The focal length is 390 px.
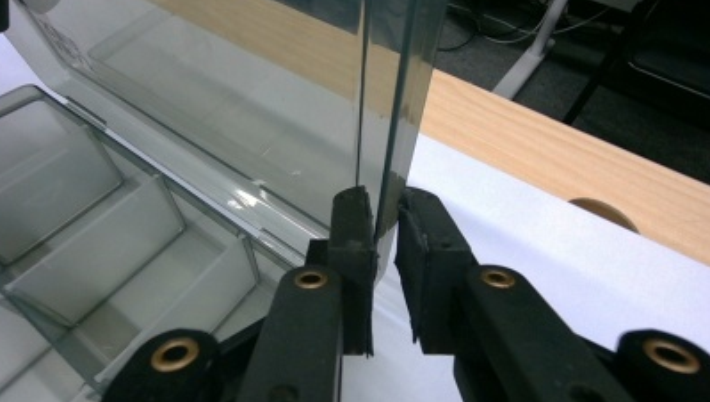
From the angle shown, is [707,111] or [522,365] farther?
[707,111]

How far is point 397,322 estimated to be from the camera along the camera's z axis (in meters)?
0.171

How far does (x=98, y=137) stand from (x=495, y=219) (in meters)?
0.200

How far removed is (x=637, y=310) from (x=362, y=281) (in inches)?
6.75

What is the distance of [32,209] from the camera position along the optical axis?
16.9 cm

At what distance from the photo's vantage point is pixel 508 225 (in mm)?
206

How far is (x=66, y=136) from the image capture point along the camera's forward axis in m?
0.167

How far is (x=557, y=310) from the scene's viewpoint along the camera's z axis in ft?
0.588

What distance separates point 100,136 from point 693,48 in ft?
3.302

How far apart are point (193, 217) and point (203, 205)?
2.9 centimetres

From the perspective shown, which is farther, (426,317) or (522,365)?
(426,317)

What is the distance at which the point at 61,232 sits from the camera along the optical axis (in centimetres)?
18.6

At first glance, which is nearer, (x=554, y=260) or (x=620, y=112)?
(x=554, y=260)

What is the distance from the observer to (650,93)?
779mm

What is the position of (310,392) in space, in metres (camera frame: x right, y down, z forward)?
(-0.005, 0.023, 0.047)

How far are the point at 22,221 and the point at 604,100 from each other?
161.7 cm

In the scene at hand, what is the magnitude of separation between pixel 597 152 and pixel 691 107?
677mm

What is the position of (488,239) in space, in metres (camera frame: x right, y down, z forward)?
(0.069, 0.020, 0.200)

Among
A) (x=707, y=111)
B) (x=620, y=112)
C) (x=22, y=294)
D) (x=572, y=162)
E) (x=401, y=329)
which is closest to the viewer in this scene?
(x=22, y=294)

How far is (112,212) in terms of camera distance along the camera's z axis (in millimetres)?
148

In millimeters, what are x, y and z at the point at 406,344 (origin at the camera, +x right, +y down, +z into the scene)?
(22, 61, 166)

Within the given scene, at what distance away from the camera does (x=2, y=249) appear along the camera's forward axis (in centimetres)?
16.7

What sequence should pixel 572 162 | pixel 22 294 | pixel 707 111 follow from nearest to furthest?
pixel 22 294
pixel 572 162
pixel 707 111
